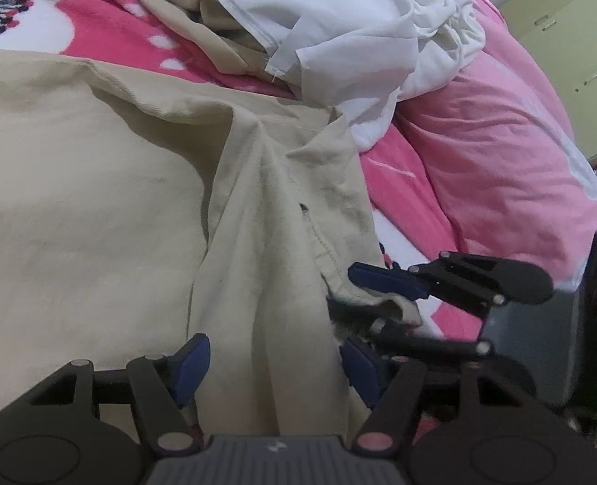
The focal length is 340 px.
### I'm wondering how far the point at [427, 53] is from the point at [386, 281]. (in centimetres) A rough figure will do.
25 centimeters

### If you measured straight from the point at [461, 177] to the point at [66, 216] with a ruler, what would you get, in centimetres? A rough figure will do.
36 centimeters

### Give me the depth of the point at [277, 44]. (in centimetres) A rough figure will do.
21 centimeters

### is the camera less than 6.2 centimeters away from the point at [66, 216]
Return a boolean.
false

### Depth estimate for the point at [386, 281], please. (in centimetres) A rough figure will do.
20 centimeters

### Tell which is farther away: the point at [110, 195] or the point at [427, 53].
the point at [427, 53]

